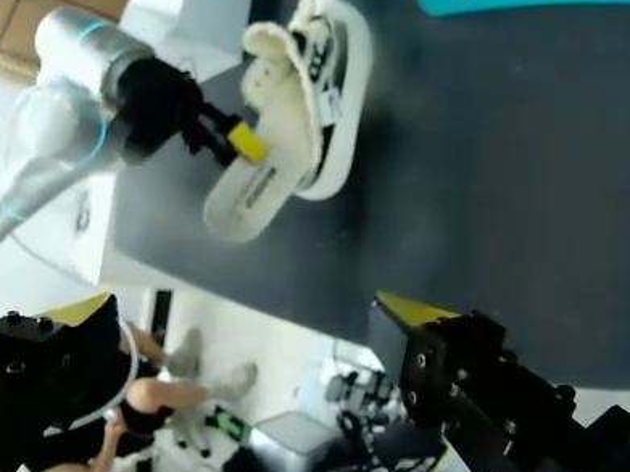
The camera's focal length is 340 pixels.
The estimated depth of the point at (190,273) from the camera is 52.5 cm.
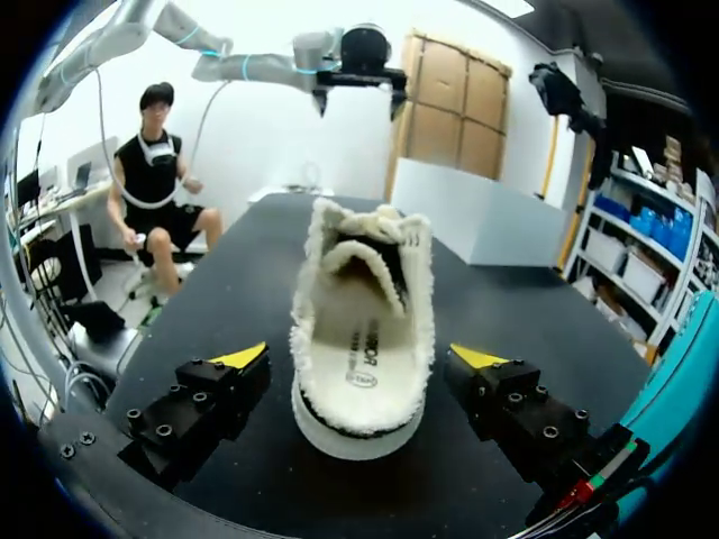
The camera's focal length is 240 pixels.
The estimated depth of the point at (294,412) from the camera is 11.6 cm.
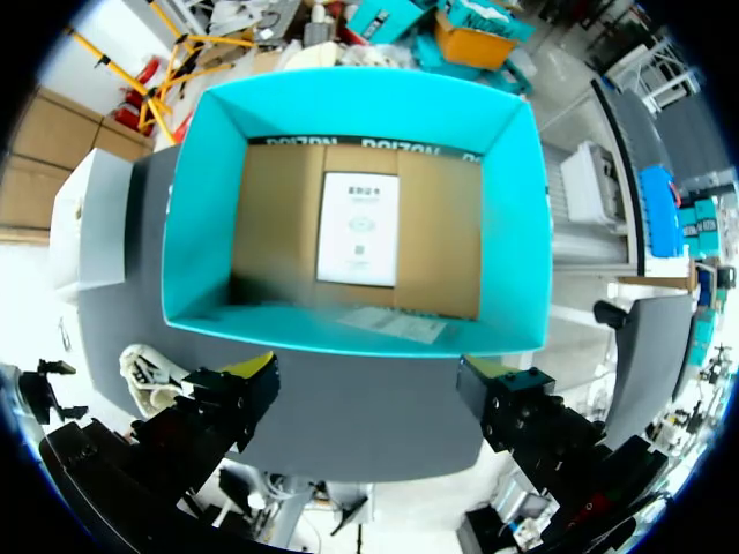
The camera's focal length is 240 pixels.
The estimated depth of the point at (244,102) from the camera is 23.0 cm.
